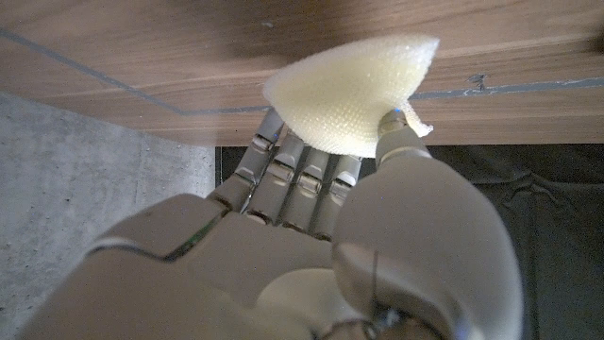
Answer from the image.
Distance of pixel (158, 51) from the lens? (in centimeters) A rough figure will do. It's roughly 20 centimeters from the lens.
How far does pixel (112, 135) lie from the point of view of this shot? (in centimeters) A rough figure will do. The camera is 45 centimeters from pixel (112, 135).
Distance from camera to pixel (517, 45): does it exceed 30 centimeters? No
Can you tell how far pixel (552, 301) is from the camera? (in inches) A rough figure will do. The depth is 16 inches.
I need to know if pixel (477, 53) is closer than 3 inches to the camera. No
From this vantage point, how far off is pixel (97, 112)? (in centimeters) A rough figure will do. Looks like 38 centimeters.
